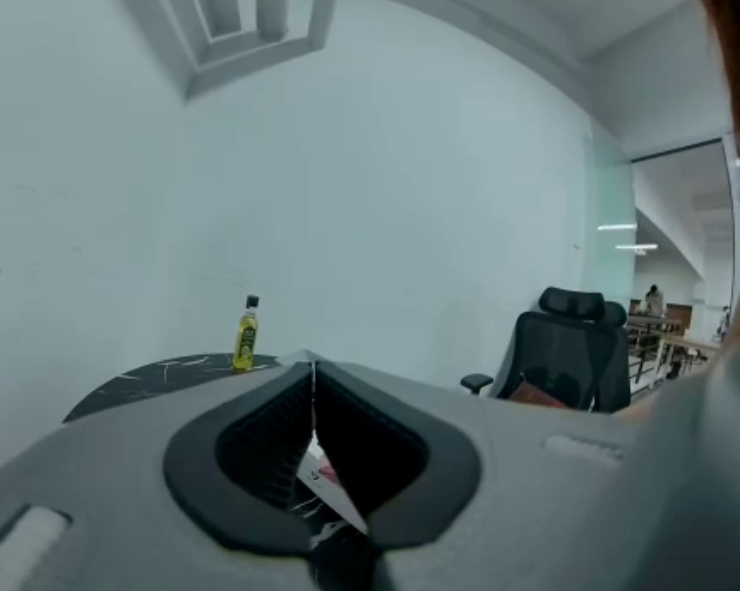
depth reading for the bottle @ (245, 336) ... 0.67 metres
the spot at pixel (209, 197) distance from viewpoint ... 0.83 metres
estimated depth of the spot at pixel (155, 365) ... 0.52 metres
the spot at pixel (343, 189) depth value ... 0.99 metres
